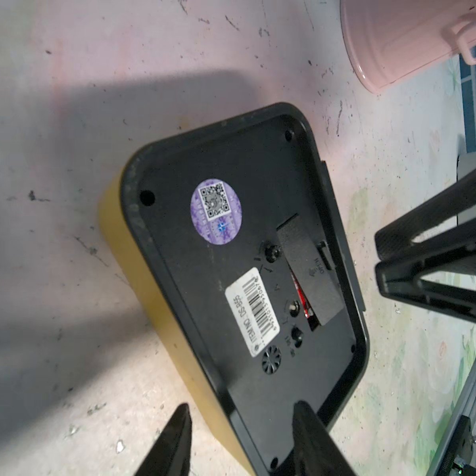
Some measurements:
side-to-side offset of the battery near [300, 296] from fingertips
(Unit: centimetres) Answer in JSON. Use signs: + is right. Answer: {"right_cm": 2.8}
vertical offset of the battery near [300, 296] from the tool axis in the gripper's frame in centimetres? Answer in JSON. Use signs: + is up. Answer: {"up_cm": 1.0}
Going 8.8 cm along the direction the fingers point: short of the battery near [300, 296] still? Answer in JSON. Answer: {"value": false}
